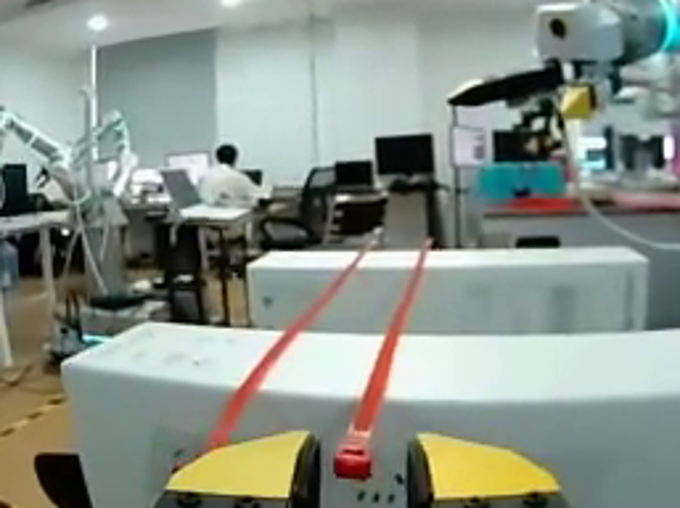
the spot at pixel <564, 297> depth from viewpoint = 35 cm
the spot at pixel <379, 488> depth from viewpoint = 16 cm
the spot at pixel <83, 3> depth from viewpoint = 421 cm
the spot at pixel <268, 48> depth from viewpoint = 529 cm
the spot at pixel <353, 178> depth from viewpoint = 490 cm
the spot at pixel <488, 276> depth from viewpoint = 36 cm
